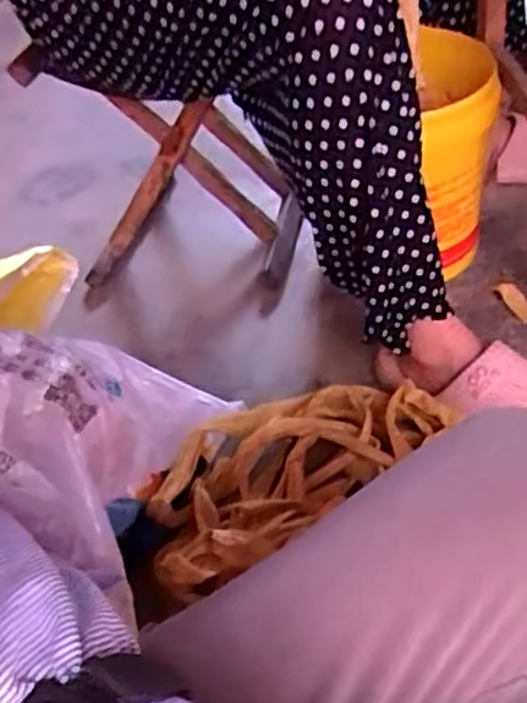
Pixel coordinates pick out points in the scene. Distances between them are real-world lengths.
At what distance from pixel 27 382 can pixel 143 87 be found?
36.6 centimetres

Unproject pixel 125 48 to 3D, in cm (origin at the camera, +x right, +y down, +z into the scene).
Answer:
(-12.9, -29.0, 83.0)

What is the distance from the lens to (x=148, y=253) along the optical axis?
118.1 centimetres

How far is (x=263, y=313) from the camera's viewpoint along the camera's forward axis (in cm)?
107.1

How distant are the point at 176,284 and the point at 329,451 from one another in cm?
45.0

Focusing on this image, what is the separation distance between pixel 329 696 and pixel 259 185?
3.188ft

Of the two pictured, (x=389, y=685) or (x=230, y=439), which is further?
(x=230, y=439)

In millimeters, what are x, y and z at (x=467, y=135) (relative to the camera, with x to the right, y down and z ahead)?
(237, -245, 905)

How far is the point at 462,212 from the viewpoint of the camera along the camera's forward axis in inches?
38.49

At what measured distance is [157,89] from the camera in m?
0.865

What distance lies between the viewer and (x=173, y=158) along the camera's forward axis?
104.7cm

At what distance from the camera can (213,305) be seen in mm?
1120

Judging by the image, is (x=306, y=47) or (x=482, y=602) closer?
(x=482, y=602)

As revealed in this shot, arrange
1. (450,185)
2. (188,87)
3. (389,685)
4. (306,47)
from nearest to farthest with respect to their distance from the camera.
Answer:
(389,685)
(306,47)
(188,87)
(450,185)

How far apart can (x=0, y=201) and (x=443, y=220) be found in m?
0.702

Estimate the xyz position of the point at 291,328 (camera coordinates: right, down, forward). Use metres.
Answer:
(0.040, -0.027, 1.038)

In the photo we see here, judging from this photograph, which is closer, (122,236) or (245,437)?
(245,437)

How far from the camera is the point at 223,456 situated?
0.834 m

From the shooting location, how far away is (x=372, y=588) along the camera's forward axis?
11.94 inches

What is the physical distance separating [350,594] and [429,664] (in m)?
0.043

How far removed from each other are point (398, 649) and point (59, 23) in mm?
762

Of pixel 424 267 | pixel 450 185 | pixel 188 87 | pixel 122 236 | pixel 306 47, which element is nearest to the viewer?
pixel 306 47

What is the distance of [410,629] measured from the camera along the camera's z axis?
295 millimetres
